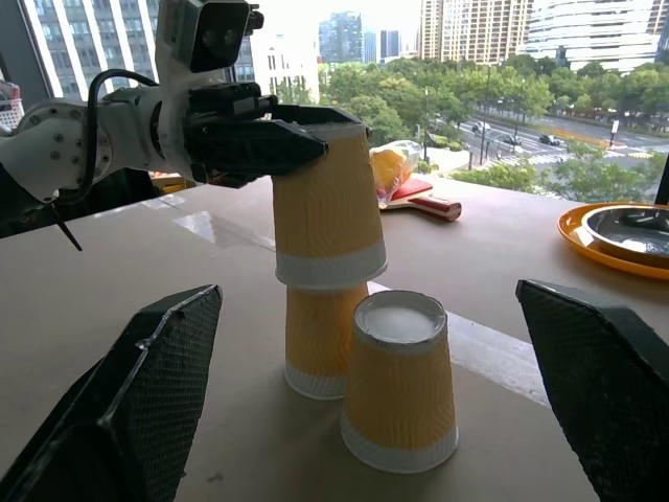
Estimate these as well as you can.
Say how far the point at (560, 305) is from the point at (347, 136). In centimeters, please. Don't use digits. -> Seventeen centimetres
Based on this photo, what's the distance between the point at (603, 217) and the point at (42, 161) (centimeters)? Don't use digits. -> Fifty-seven centimetres
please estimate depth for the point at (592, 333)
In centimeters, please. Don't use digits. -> Seven centimetres
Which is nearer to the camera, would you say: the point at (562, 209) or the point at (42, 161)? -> The point at (42, 161)
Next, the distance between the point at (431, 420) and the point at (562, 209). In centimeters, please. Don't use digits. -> Fifty centimetres
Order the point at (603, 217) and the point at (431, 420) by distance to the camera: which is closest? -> The point at (431, 420)
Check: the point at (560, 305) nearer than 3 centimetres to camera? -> No
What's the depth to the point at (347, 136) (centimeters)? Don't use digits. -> Twenty-three centimetres
